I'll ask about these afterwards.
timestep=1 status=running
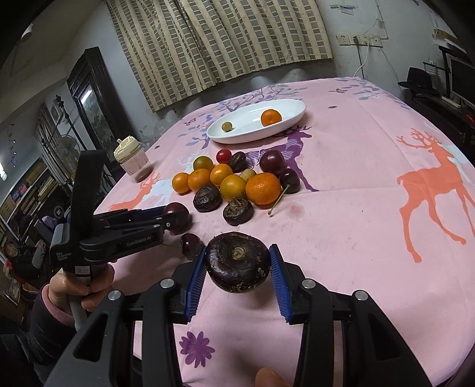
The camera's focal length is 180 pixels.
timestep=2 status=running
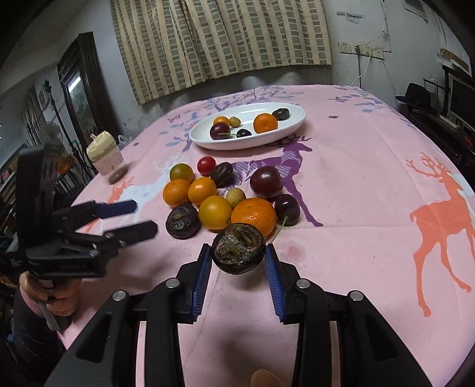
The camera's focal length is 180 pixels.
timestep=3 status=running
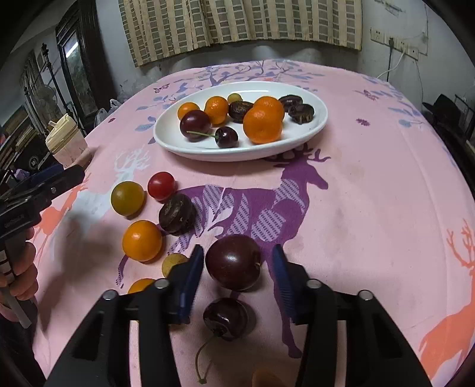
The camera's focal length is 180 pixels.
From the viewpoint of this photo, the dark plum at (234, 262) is 4.2 in away.
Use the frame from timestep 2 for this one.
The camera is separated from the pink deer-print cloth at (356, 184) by 7.7 in.
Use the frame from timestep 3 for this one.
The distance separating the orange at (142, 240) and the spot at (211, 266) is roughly 2.5 in.
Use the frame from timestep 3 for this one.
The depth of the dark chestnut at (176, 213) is 5.7 in.
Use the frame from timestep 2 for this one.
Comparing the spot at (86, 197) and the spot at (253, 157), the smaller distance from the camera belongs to the spot at (253, 157).
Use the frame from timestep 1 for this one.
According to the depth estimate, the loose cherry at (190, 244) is 7.9 in from the camera.
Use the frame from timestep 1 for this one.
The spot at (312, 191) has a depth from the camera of 8.6 in.
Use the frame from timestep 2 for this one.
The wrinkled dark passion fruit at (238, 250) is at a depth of 4.2 in.
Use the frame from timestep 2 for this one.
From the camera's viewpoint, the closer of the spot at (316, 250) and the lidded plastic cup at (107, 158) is the spot at (316, 250).
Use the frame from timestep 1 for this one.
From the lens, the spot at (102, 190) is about 81.3 in away.
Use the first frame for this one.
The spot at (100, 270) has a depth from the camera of 5.6 in.
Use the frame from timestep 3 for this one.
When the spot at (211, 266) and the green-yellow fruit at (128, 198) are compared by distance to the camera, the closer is the spot at (211, 266).
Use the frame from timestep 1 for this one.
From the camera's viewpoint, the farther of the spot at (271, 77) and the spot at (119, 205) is the spot at (271, 77).
